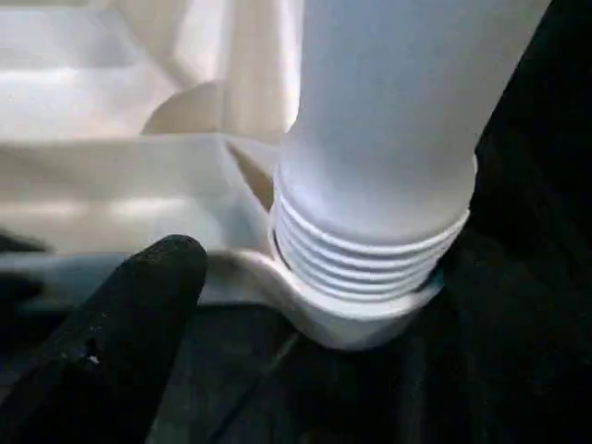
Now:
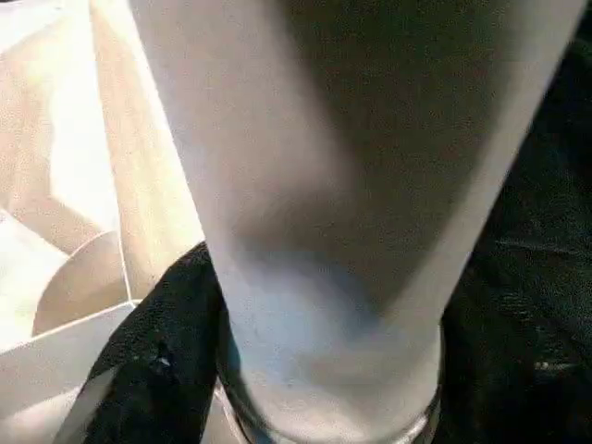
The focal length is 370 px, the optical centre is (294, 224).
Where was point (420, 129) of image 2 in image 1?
out of view
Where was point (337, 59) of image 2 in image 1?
out of view
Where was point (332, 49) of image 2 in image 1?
out of view
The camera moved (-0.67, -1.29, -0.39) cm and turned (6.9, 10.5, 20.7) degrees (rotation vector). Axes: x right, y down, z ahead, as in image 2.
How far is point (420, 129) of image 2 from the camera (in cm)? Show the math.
Same point in image 1: out of view, so can't triangulate
Estimated depth ≈ 4.1 cm
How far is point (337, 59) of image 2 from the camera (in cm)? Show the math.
Same point in image 1: out of view, so can't triangulate
Estimated depth ≈ 3.7 cm
